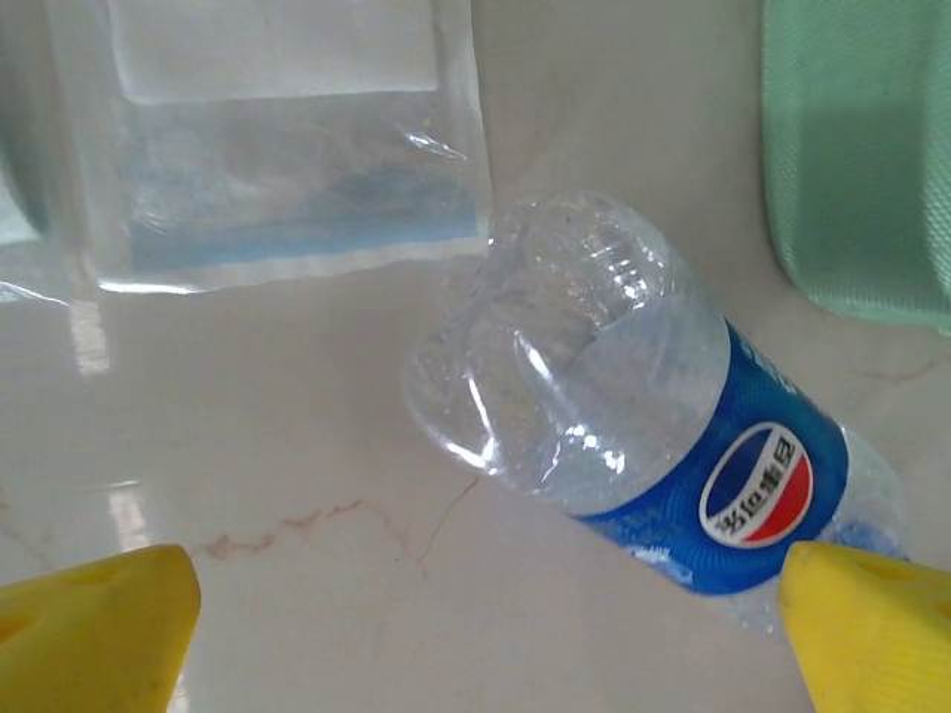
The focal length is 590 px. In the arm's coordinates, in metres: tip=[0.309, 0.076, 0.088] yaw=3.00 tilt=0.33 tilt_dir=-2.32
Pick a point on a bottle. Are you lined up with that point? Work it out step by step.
Bottle: pixel (691, 407)
Spot straight below the gripper: (436, 436)
Error right in the image ≈ 0.040 m
Error up in the image ≈ 0.022 m
Image right, in the arm's axes = (cos(yaw), sin(yaw)) = (cos(3.00), sin(3.00)) = (-0.990, 0.141)
Image up, in the arm's axes = (-sin(yaw), cos(yaw)) = (-0.141, -0.990)
Move = error right · image right + error up · image up = 0.040 · (-0.990, 0.141) + 0.022 · (-0.141, -0.990) = (-0.043, -0.016) m
Target = tip + move = (0.309, 0.076) + (-0.043, -0.016) = (0.266, 0.060) m
Length of the move = √((-0.043)² + (-0.016)²) = 0.046 m
Lined up (within 0.02 m)? 0.046 ≥ 0.02, so no
